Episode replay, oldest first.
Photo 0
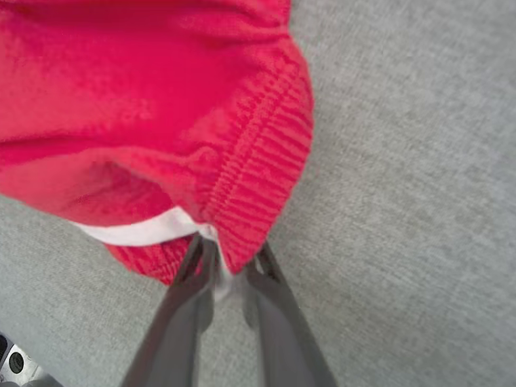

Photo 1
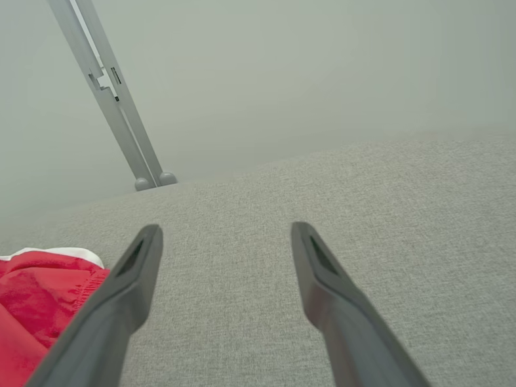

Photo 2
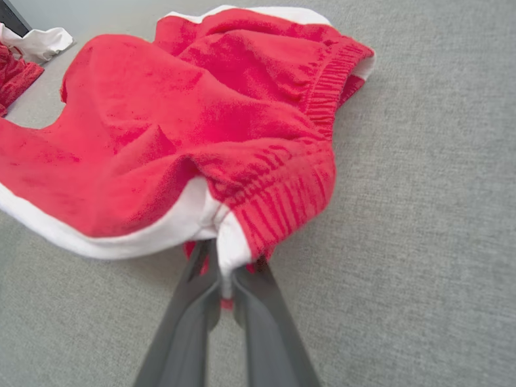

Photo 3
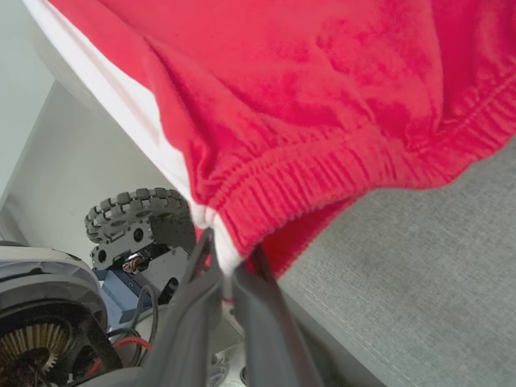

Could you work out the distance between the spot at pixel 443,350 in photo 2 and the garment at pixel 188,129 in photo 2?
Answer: 6.1 inches.
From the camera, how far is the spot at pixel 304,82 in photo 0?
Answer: 3.9 inches.
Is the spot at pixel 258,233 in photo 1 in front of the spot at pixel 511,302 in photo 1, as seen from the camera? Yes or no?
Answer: No.
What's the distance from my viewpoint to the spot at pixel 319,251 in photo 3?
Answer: 7.8 inches.
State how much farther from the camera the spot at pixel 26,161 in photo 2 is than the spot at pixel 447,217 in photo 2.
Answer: 1.2 inches.
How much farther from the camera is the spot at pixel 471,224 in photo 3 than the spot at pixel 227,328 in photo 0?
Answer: 2.1 inches.
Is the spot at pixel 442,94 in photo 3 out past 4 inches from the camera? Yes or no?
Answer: Yes.
